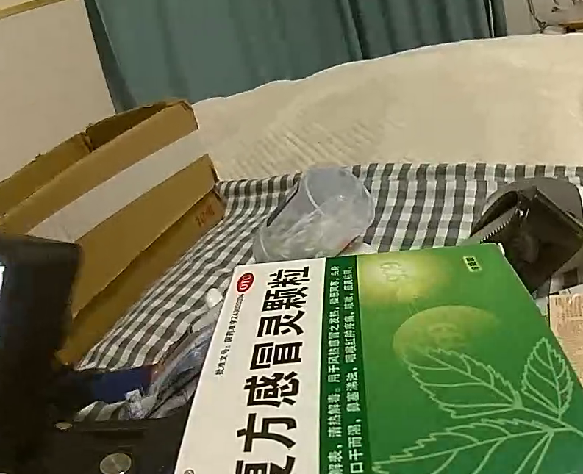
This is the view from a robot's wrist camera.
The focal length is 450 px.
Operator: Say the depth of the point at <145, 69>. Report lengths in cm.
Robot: 135.1 centimetres
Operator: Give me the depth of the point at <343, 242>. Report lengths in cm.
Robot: 32.9 centimetres
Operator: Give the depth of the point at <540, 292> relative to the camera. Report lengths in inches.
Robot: 9.9 inches
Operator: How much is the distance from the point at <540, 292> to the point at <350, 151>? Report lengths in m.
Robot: 0.302 metres
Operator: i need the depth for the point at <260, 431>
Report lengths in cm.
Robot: 7.8 centimetres
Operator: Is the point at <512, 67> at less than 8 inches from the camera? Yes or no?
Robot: no
